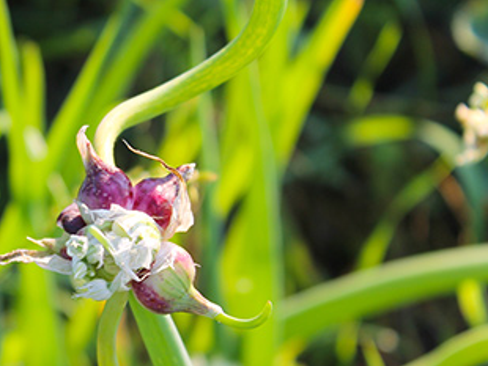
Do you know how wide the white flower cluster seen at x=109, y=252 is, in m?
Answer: 0.023 m
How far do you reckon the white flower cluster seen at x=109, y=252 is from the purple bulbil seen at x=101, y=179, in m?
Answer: Looks like 0.023 m.
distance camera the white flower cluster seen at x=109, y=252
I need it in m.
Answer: About 0.311 m from the camera.
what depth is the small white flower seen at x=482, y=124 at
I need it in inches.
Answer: 18.0 in from the camera.
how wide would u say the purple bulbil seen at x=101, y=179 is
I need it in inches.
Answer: Around 0.4 in, I'd say.
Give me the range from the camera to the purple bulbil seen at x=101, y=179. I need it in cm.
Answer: 32.7 cm or so.
